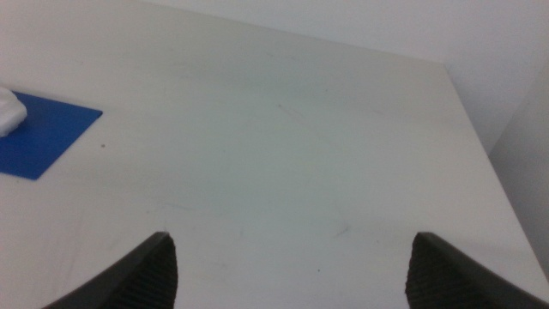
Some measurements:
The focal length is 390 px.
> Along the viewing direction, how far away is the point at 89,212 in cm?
~28.6 centimetres
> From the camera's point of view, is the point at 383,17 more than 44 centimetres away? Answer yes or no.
Yes
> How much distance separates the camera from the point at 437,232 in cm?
~32.4 centimetres
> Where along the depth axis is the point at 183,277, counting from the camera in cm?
~25.5 centimetres
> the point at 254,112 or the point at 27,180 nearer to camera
The point at 27,180
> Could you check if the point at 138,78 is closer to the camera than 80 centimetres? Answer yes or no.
Yes
